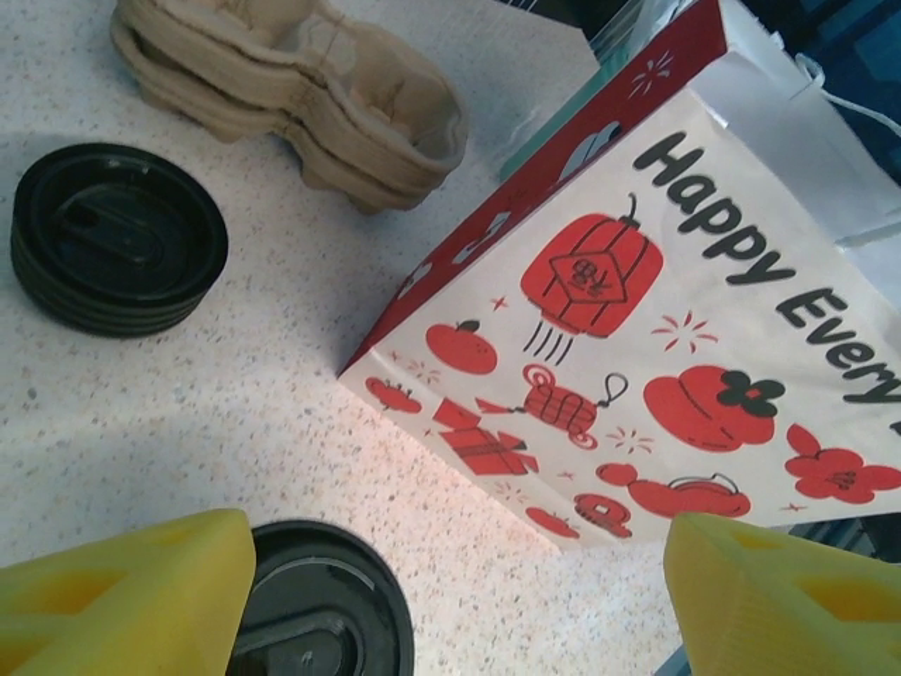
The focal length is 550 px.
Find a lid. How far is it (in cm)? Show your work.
Pixel: (120, 247)
Opposite edges: (111, 334), (127, 147)
Apparent span = sqrt((127 - 111)^2 + (334 - 147)^2) = 188 px
True span: about 9.4 cm
Depth = focal length * true span / apparent span = 550 * 9.4 / 188 = 27.5 cm
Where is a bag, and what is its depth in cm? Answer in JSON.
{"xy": [686, 352], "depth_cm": 22.4}
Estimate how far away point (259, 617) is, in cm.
16.7
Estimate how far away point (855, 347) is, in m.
0.194
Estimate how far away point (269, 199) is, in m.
0.377
